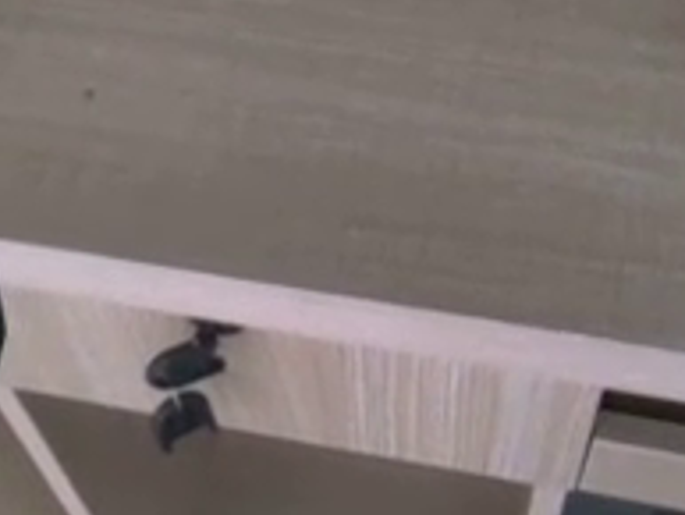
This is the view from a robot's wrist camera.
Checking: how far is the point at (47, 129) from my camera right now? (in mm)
I'd estimate 433 mm.
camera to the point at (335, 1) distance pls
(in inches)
18.4 in or so.
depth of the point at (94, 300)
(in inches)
It's about 17.7 in away.
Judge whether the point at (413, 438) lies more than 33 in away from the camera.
No
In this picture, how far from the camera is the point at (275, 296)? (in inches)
Depth: 15.4 in.
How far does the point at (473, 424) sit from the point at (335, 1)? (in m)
Around 0.180 m, point to point.
